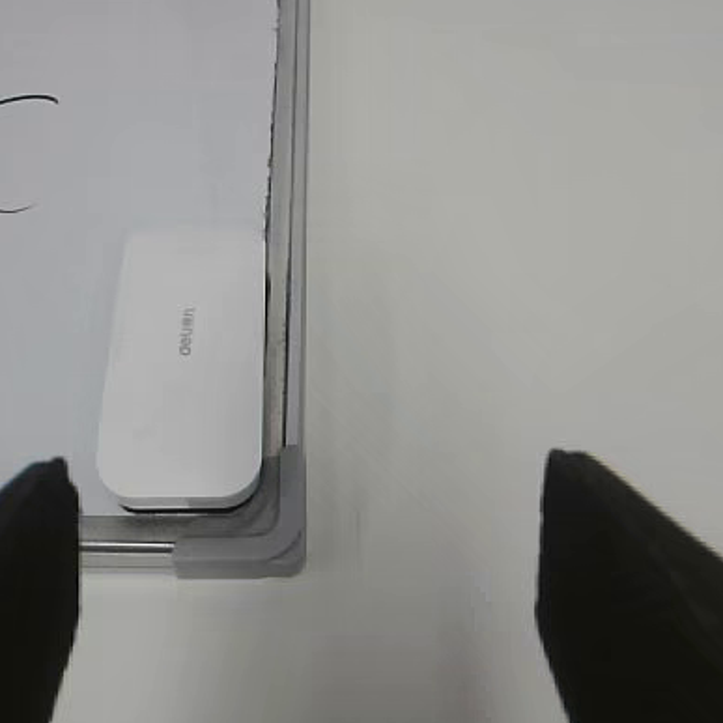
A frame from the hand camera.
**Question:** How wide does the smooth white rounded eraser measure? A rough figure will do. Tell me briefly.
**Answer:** I'd estimate 66 mm.

